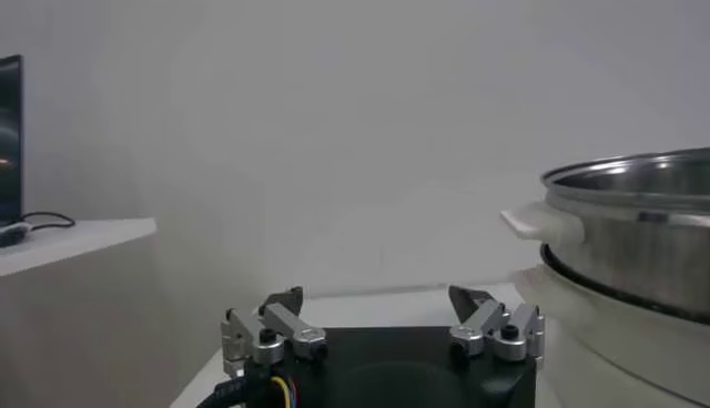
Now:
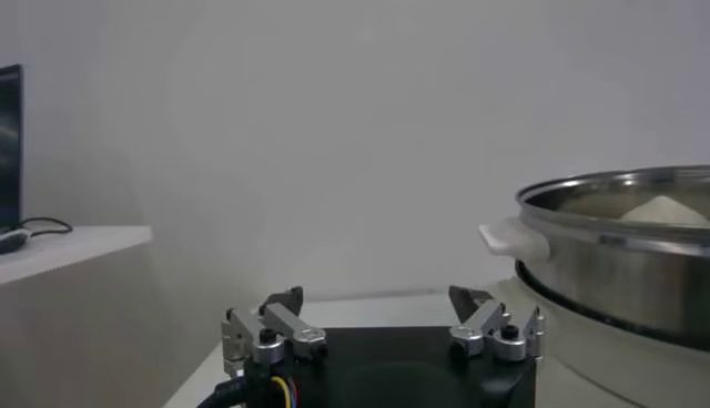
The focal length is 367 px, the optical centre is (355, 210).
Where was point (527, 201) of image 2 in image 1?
[555, 182]
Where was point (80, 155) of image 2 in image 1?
[83, 150]
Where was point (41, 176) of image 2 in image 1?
[44, 172]
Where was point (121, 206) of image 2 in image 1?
[125, 202]
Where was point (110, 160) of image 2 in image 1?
[113, 154]
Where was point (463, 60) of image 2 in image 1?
[474, 45]
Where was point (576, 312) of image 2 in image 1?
[615, 298]
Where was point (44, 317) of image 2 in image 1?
[49, 315]
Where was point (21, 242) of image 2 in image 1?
[21, 235]
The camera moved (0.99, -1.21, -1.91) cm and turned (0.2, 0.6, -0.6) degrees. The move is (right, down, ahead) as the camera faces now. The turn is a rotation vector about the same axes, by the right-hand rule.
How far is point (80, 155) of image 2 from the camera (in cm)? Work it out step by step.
Same point in image 1: (83, 150)
Lens distortion: small
With the camera's turn undone = (83, 150) rotated by (-0.2, -0.6, 0.6) degrees = (78, 148)
Parallax in y = 148 - 155 = -7 px, too small to triangulate
Depth by eye: about 71.4 cm
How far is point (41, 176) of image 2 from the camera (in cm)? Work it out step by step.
Same point in image 1: (44, 172)
Lens distortion: small
With the camera's turn undone = (44, 172) rotated by (-0.2, -0.6, 0.6) degrees = (38, 170)
Parallax in y = 170 - 176 = -6 px, too small to triangulate
Depth by eye: about 72.9 cm
